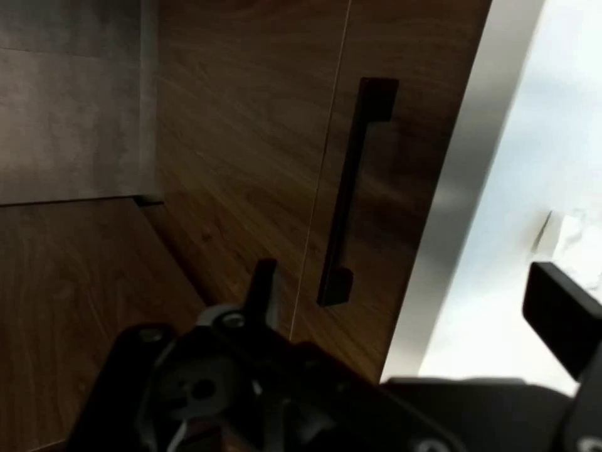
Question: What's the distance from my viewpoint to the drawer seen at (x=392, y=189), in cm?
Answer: 39.2

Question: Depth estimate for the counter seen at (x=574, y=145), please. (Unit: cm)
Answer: 34.8

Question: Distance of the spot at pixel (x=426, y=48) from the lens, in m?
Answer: 0.345

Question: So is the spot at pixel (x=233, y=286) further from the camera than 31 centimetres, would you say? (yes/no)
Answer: yes

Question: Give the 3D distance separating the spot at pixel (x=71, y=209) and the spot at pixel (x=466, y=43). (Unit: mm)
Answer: 800

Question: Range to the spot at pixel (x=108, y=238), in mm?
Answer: 811

